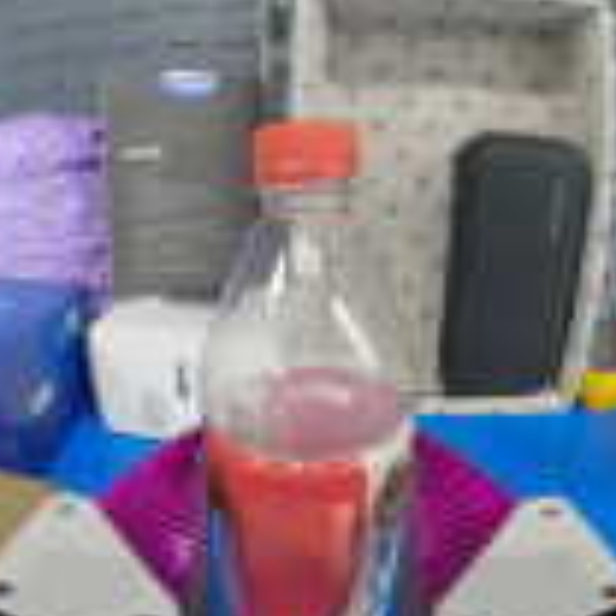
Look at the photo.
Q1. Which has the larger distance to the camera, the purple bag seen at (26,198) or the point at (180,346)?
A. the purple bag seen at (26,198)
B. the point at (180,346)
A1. A

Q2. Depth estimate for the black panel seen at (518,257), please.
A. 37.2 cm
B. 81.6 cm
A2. A

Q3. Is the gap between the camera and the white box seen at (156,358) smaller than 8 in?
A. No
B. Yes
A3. A

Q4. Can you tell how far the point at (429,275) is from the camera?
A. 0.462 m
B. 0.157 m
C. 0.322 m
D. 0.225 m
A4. A

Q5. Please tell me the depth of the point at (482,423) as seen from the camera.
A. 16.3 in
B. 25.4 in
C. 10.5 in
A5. A

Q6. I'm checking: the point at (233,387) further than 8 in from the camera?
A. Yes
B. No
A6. B

